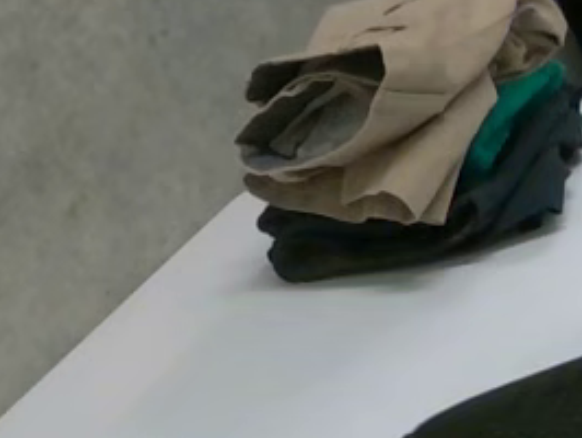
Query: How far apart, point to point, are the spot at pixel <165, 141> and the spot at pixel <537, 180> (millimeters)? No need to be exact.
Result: approximately 470mm
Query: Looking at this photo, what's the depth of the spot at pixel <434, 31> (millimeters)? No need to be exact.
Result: approximately 567mm
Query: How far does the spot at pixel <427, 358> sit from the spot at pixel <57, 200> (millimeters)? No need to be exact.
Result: approximately 445mm
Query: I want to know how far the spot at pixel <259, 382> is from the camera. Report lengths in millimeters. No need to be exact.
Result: approximately 588mm
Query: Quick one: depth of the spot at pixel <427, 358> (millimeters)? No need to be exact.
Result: approximately 525mm
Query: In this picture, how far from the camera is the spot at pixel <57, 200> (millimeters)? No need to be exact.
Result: approximately 830mm
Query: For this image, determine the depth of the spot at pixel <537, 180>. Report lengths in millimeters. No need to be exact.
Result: approximately 601mm
